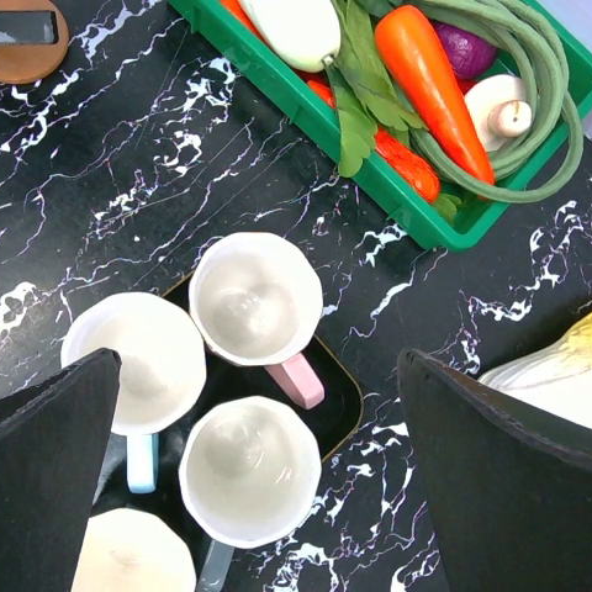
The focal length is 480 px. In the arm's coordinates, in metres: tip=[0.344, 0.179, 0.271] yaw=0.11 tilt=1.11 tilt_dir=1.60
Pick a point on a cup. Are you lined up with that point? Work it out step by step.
Cup: at (255, 292)
Going straight down, the gripper lands at: (213, 397)
Gap right in the picture ≈ 0.024 m
Gap up in the picture ≈ 0.068 m
Picture right, in the arm's axes = (cos(yaw), sin(yaw)) = (cos(0.11), sin(0.11)) = (0.994, 0.110)
Picture up, in the arm's axes = (-sin(yaw), cos(yaw)) = (-0.110, 0.994)
Move = gap right × picture right + gap up × picture up = 0.024 × (0.994, 0.110) + 0.068 × (-0.110, 0.994) = (0.016, 0.070) m
New position = tip + move = (0.344, 0.179) + (0.016, 0.070) = (0.360, 0.249) m
Distance to move = √(0.016² + 0.070²) = 0.072 m
Lined up (within 0.02 m)? 0.072 ≥ 0.02, so no
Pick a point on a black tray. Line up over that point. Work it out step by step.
Black tray: at (336, 418)
Going straight down, the gripper lands at: (213, 397)
Gap right in the picture ≈ 0.101 m
Gap up in the picture ≈ -0.018 m
Picture right, in the arm's axes = (cos(yaw), sin(yaw)) = (cos(0.11), sin(0.11)) = (0.994, 0.110)
Picture up, in the arm's axes = (-sin(yaw), cos(yaw)) = (-0.110, 0.994)
Move = gap right × picture right + gap up × picture up = 0.101 × (0.994, 0.110) + (-0.018) × (-0.110, 0.994) = (0.102, -0.007) m
New position = tip + move = (0.344, 0.179) + (0.102, -0.007) = (0.446, 0.172) m
Distance to move = √(0.102² + (-0.007)²) = 0.102 m
Lined up to begin with (within 0.02 m)? 0.102 ≥ 0.02, so no
